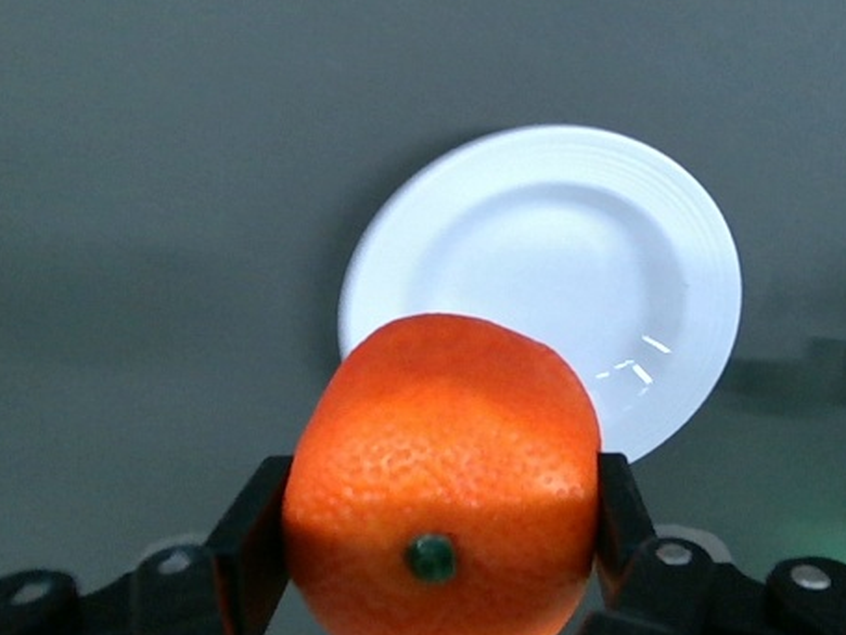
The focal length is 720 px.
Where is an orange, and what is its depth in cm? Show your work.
Location: (442, 489)
Edges: (287, 487), (597, 500)
Size in pixels = √((597 - 287)² + (500 - 487)²) = 310 px
True size ≈ 5.9 cm
Distance from the camera = focal length · true size / size in pixels = 720 · 5.9 / 310 = 13.7 cm
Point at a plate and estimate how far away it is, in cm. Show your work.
Location: (570, 236)
Edges: (383, 209), (734, 336)
Size in pixels = √((734 - 383)² + (336 - 209)²) = 373 px
True size ≈ 21.1 cm
Distance from the camera = focal length · true size / size in pixels = 720 · 21.1 / 373 = 40.7 cm
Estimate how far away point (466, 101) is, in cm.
37.9
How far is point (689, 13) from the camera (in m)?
0.378
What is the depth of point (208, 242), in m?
0.385
